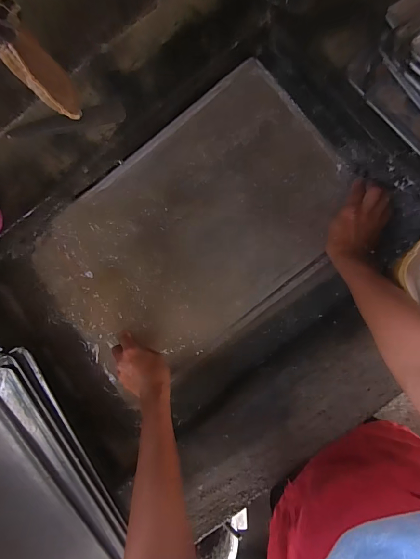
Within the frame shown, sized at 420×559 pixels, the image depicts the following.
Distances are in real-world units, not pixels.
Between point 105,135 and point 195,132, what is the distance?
0.485 ft

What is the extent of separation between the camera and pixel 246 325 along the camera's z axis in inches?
21.29

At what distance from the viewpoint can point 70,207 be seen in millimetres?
562

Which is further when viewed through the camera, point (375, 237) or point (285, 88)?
point (285, 88)

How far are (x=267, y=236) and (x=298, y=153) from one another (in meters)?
0.143

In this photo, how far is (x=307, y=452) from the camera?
47.3 cm

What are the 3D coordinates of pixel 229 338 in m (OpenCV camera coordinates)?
(0.031, 0.096, 0.536)

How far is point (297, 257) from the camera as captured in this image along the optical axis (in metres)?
0.542

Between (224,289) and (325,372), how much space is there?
198 millimetres

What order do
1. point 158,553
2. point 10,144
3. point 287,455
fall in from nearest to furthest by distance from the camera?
point 158,553 → point 287,455 → point 10,144

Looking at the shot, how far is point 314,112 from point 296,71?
68mm

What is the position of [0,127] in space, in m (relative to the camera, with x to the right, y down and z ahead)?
(-0.339, -0.247, 0.536)

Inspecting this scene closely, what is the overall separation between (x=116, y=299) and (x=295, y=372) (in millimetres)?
308

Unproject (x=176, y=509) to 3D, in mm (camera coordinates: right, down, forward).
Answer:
(-36, 251, 361)

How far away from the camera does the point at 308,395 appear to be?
0.474 metres

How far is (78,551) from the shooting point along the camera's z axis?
18.64 inches

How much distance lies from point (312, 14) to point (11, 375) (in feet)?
2.338

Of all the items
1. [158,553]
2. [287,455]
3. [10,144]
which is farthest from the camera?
[10,144]

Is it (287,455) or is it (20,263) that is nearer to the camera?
(287,455)

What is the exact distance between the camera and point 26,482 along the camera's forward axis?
0.493 m

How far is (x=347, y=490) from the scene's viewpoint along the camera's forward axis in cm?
47.6

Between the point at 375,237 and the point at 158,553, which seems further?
the point at 375,237

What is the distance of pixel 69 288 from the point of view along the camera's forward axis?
568 mm
